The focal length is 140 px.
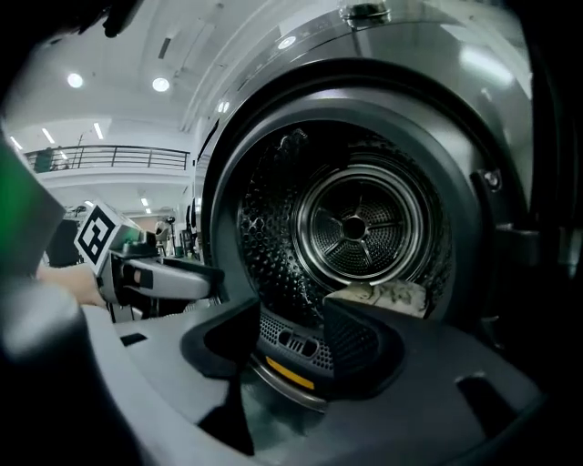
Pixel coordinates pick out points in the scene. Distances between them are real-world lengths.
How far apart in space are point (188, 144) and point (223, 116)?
248.58 inches

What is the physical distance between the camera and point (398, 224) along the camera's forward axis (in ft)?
1.419

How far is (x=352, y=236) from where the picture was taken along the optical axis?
1.793 feet

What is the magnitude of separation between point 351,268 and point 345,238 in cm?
13.5

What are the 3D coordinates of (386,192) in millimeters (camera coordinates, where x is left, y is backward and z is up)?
(-364, -445, 147)

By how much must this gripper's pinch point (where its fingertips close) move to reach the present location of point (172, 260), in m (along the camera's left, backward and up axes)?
(0.173, -0.062, 0.008)

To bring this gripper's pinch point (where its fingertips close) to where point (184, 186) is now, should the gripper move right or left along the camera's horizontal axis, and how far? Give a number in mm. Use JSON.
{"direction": "left", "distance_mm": 3815}

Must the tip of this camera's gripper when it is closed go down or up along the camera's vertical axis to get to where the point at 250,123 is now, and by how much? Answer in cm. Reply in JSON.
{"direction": "up", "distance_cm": 21.6}

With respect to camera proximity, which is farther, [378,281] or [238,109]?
[378,281]

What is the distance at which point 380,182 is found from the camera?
44.9 centimetres

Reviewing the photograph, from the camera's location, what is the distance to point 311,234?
0.672 meters

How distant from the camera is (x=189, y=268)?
0.187 meters

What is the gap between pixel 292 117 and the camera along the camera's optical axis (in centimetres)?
12.9

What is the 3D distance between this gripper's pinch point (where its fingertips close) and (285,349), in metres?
0.171

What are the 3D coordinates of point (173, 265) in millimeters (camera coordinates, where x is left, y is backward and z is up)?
(177, -167, -52)

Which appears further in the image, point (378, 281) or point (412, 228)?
point (378, 281)

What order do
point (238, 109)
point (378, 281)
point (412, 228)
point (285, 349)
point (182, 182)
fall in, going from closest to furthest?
point (238, 109) → point (285, 349) → point (412, 228) → point (378, 281) → point (182, 182)

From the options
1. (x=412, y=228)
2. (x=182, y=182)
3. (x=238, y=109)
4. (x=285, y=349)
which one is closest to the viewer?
(x=238, y=109)

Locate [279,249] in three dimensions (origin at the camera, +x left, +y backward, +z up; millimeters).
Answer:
(48, -583, -79)

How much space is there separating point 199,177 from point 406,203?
2.122ft

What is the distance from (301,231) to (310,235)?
4.9 cm

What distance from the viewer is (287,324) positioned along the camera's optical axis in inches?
9.09

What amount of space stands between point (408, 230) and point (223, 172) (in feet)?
1.939

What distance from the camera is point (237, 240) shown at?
1.164 feet

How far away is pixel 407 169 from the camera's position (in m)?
0.360

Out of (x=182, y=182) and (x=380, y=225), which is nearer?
(x=380, y=225)

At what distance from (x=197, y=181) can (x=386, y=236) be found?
2.117ft
